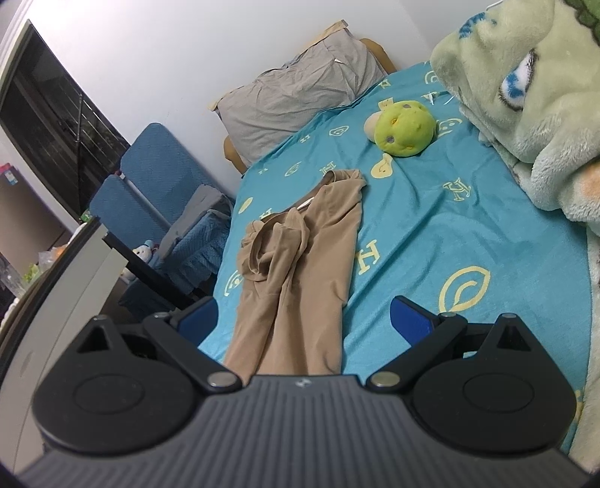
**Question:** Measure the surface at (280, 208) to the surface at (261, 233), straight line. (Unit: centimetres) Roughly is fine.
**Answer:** 21 centimetres

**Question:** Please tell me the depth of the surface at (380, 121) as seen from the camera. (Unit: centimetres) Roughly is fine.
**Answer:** 52 centimetres

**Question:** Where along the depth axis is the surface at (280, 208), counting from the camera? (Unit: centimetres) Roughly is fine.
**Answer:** 69 centimetres

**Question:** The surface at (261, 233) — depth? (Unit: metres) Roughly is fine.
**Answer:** 0.50 metres

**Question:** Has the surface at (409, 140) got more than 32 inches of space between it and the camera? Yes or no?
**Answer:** no

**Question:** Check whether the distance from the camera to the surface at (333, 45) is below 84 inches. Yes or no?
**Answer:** yes

